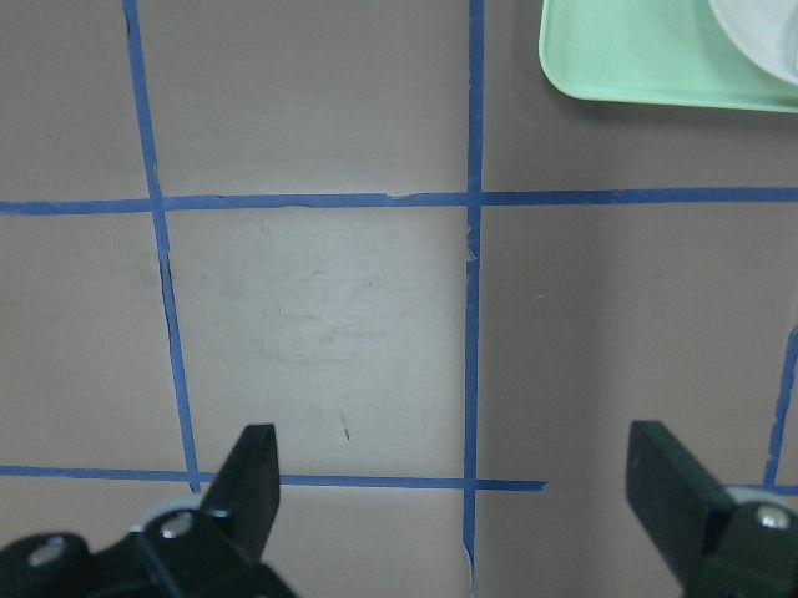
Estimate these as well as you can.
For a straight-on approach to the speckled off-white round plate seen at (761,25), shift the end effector 8 inches to the right and 7 inches up.
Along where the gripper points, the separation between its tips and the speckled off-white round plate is 10 inches.
